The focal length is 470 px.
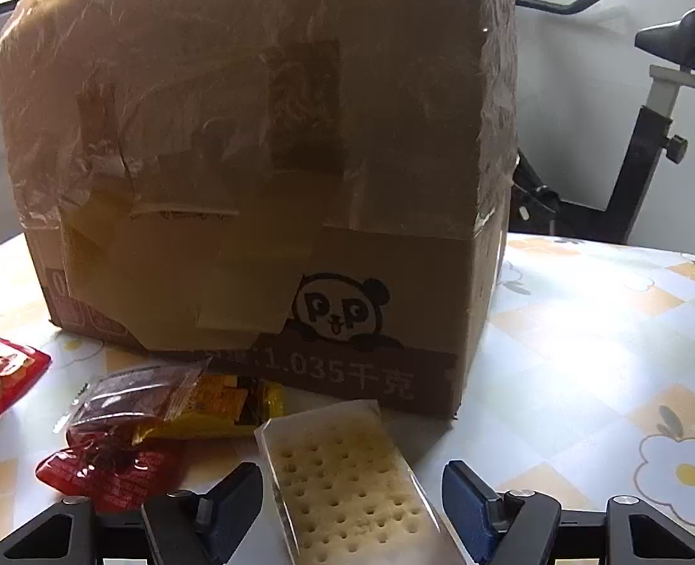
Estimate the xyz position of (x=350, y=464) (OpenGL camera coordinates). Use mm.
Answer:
(1, -55, -137)

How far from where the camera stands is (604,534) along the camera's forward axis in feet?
0.249

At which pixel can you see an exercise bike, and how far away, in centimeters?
(667, 106), 69.4 centimeters

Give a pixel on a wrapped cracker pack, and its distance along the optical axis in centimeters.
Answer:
(355, 488), 12.9 centimeters

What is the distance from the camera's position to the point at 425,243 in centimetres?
17.6

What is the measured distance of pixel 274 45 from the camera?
0.527 feet

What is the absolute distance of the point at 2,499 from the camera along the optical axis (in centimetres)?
16.4

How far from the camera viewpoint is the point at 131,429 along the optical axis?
19.3 centimetres

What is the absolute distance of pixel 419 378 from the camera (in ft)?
0.658

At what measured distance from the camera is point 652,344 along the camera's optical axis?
0.256 metres

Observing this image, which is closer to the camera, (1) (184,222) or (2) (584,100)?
(1) (184,222)

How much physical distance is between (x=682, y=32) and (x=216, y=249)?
83.0 centimetres

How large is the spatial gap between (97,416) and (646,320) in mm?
340

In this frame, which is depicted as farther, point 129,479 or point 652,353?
point 652,353

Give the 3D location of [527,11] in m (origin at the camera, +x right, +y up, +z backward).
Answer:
(0.504, 0.805, -1.148)

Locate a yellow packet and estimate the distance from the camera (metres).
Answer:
(221,405), 0.202 metres

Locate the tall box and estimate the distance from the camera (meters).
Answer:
(259, 157), 0.182 meters

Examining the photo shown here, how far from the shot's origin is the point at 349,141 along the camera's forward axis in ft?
0.552

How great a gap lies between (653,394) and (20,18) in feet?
1.362

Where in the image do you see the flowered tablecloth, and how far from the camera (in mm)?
(660, 373), 228 mm

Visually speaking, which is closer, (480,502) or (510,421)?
(480,502)

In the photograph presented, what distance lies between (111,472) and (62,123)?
0.181 m
